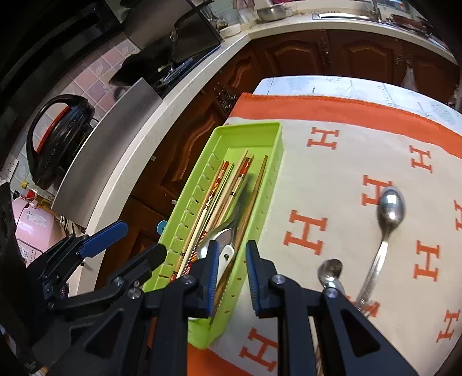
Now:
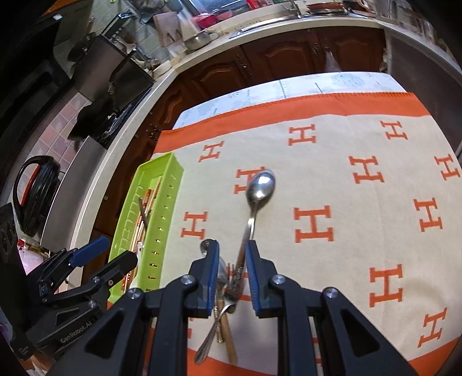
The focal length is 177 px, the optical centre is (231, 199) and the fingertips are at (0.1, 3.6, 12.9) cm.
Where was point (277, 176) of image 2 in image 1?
[406, 200]
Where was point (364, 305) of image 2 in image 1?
out of view
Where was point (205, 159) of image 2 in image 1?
[316, 145]
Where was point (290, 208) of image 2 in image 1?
[414, 240]
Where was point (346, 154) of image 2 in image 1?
[452, 196]
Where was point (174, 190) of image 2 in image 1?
[275, 174]
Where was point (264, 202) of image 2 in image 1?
[395, 227]
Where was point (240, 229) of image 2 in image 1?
[369, 253]
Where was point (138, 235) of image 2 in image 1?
[205, 223]
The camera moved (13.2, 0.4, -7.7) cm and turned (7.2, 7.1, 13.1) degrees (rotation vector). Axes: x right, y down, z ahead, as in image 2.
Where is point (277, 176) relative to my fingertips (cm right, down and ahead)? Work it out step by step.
Match in image 1: (406, 200)
Lens distortion: too large to triangulate
Estimated depth ≈ 24.5 cm
Right of the camera ≈ 6.6 cm
Down from the camera ≈ -3.2 cm
Offset = (right, down, depth) - fingertips = (6.6, -3.2, 24.5) - (0.1, 3.6, 12.9) = (6.5, -6.8, 11.6) cm
Would the fingertips close on that exact spot? no
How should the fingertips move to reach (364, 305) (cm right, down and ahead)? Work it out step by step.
Match in image 1: out of view, so can't triangulate
Estimated depth ≈ 12.0 cm
Right of the camera ≈ 14.0 cm
Down from the camera ≈ 11.2 cm
Offset = (right, down, depth) - fingertips = (14.0, 11.2, 12.0) - (0.1, 3.6, 12.9) = (13.9, 7.6, -0.9) cm
Would the fingertips close on that exact spot? no
